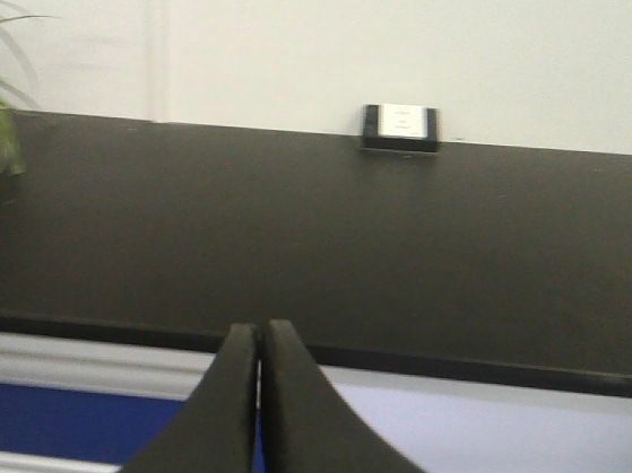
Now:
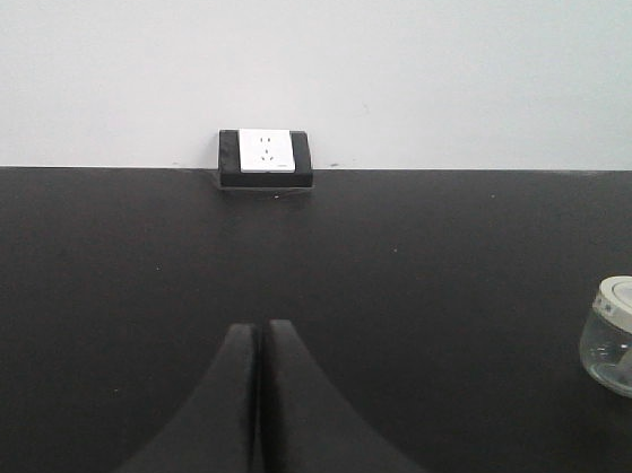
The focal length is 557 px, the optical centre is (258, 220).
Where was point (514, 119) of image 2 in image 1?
[630, 108]
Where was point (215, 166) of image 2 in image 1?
[359, 132]
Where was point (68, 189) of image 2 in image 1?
[248, 140]
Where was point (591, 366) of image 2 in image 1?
out of view
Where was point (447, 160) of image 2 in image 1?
[564, 141]
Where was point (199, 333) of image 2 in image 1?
[349, 226]
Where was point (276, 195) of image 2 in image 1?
[407, 157]
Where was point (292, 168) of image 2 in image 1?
[423, 136]
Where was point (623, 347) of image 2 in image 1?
out of view
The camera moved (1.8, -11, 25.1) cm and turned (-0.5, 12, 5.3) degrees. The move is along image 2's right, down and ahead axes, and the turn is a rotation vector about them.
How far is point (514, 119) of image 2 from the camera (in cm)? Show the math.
Same point in image 1: (630, 108)
Lens distortion: small
Without the rotation = (630, 108) rotated by (0.5, -12, -5.3) degrees = (470, 89)
Shift in x = 470 - 514 = -44 px
Pixels from centre = 470 - 258 = 212 px
Depth = (focal length * move right - pixels from centre * move ahead) / shift = (557 * 1.8 - 212 * 25.1) / (-44) = (1002.6 - 5321.2) / (-44) = -4318.6 / (-44) = 98.2 cm
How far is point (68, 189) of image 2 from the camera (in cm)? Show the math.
Same point in image 1: (248, 140)
Lens distortion: small
Without the rotation = (248, 140) rotated by (0.5, -12, -5.3) degrees = (121, 140)
Shift in x = 121 - 68 = 53 px
Pixels from centre = 121 - 258 = -137 px
Depth = (focal length * move right - pixels from centre * move ahead) / shift = (557 * 1.8 - (-137) * 25.1) / 53 = (1002.6 - (-3438.7)) / 53 = 4441.3 / 53 = 83.8 cm
